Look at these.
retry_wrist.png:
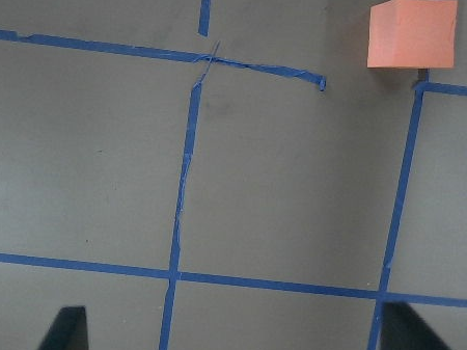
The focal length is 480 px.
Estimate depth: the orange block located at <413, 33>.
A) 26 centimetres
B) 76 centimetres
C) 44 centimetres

C

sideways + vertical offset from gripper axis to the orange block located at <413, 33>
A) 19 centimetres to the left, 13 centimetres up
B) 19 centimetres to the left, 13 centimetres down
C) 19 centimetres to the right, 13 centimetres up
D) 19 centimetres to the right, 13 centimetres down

C

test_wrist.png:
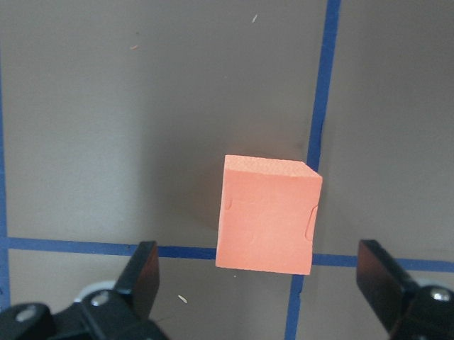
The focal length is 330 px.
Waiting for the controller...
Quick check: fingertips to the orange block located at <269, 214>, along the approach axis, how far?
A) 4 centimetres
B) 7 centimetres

A

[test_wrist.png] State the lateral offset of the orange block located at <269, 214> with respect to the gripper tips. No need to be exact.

1 centimetre to the right

